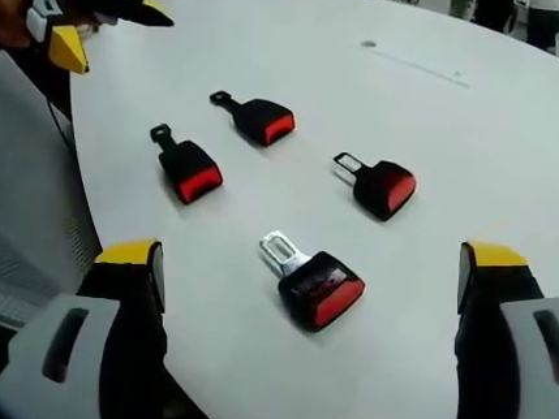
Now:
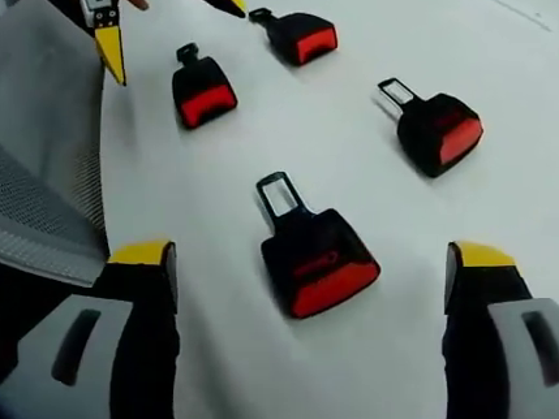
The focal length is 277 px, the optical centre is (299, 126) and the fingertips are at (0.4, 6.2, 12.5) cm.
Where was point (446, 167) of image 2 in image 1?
[393, 212]
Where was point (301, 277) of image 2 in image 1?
[315, 298]
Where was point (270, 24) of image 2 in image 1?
[234, 109]
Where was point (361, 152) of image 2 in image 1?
[329, 211]
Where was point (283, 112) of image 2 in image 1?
[261, 186]
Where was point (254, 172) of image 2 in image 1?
[251, 235]
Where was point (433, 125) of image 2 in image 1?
[380, 184]
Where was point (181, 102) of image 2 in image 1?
[177, 182]
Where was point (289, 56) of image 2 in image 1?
[257, 138]
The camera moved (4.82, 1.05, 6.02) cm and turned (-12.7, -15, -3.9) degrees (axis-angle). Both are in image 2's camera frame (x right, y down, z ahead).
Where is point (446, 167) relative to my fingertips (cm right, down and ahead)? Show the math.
Same point in image 1: (393, 212)
Lens distortion: too large to triangulate
Estimated depth ≈ 16.4 cm
Right of the camera ≈ 9.7 cm
Down from the camera ≈ 2.7 cm
From the fingertips = (right, down, depth) − fingertips = (9.7, 2.7, 16.4) − (0.4, 6.2, 12.5) = (9.3, -3.5, 3.9) cm
Is that point where the fingertips would close? no
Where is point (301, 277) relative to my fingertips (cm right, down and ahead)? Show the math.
Same point in image 1: (315, 298)
Lens distortion: large, but it mostly cancels out here
Without the rotation = (315, 298) rotated by (12.7, 15, 3.9) degrees = (376, 230)
Disparity in x = 376 − 301 = 75 px
Pixels from centre = 376 − 299 = 77 px
Depth = (focal length × move right − pixels from centre × move ahead) ÷ disparity = (277 × 4.82 − 77 × 6.02) ÷ 75 = (1335.14 − 463.54) ÷ 75 = 871.6 ÷ 75 = 11.6 cm
Right of the camera ≈ 0.1 cm
Down from the camera ≈ 7.1 cm
From the fingertips = (right, down, depth) − fingertips = (0.1, 7.1, 11.6) − (0.4, 6.2, 12.5) = (-0.3, 0.9, -0.9) cm
Is that point where the fingertips would close? maybe
